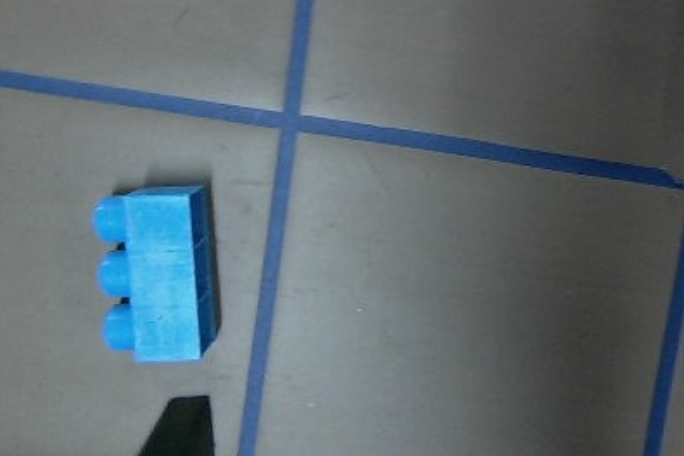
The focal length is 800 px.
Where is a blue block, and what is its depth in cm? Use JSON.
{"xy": [163, 320], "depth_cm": 44.5}
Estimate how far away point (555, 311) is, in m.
0.473
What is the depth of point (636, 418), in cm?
47.7
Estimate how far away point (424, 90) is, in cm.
46.3
